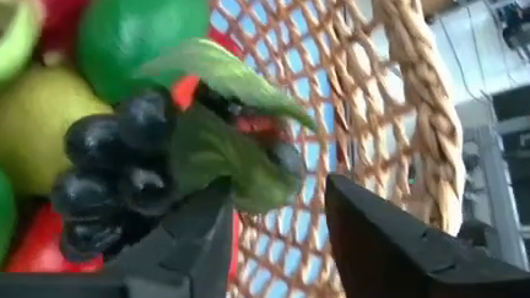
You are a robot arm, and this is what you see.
Prompt: am I lined up on the green leaf at (218,150) to within 4 centimetres
Return a boolean.
Response: True

